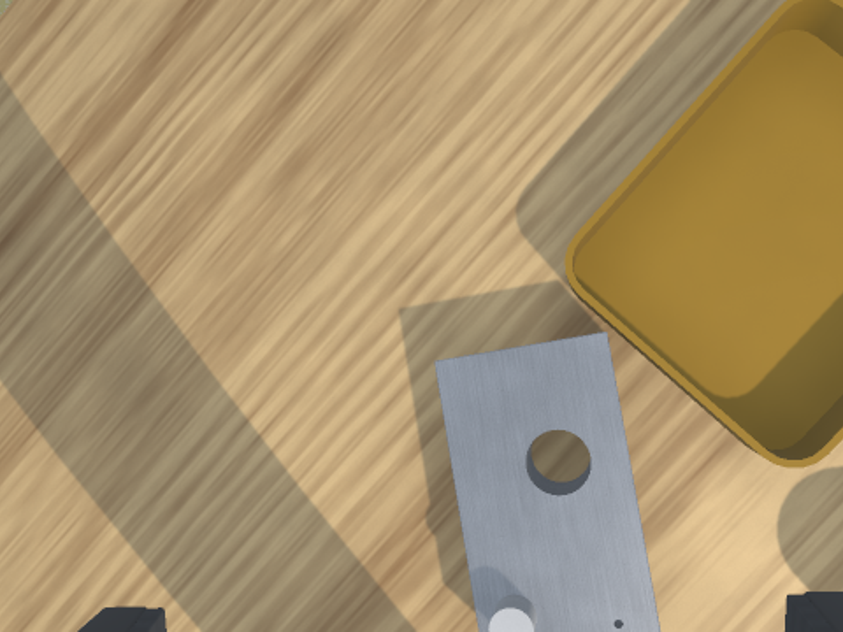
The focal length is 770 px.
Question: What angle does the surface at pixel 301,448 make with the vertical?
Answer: 90°

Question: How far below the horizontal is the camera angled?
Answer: 77°

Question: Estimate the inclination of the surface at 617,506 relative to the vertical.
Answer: 90°

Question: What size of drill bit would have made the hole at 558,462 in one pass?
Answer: 3 centimeters

